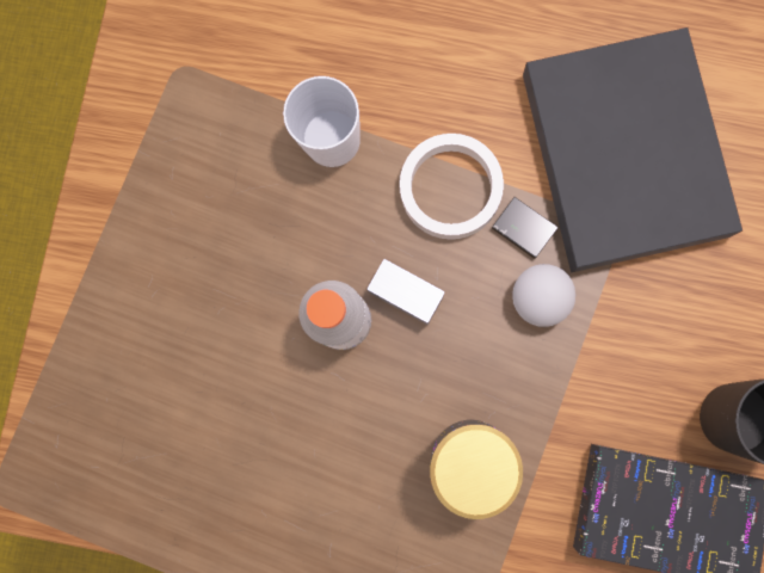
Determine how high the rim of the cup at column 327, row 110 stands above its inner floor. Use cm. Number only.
7.6

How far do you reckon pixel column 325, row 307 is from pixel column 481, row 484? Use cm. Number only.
18.6

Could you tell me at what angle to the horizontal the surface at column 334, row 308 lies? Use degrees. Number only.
0

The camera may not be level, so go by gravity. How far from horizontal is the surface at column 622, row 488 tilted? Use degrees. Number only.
0

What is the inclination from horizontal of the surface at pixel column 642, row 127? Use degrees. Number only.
0

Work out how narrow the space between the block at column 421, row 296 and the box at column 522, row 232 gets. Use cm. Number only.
7.9

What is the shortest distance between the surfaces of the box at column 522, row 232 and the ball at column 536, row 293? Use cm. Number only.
1.3

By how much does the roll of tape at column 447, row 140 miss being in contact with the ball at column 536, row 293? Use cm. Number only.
5.8

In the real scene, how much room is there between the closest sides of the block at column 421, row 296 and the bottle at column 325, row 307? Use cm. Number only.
0.9

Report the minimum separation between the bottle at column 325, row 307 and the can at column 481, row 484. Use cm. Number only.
11.1

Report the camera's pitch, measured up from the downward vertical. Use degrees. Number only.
8

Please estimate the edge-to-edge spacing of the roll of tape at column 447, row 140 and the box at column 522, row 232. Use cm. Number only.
0.5

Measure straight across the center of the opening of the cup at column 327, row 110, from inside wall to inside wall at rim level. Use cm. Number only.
6.2

